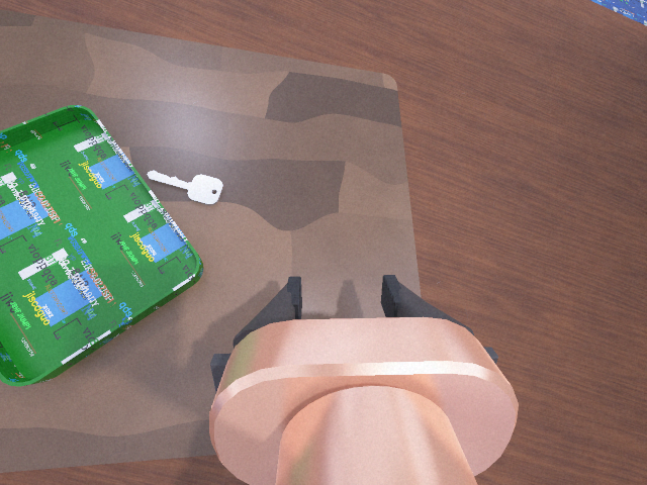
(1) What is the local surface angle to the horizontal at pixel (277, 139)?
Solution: 0°
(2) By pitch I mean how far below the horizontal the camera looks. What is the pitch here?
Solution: 69°
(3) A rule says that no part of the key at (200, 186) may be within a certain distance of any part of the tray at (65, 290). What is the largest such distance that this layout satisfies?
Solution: 0.4 centimeters
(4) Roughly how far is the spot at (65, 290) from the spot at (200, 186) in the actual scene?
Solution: 10.8 centimeters
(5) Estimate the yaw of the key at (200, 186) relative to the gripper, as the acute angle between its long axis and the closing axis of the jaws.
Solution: 14°
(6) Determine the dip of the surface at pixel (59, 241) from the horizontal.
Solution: 0°
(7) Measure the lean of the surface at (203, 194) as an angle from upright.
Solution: 90°
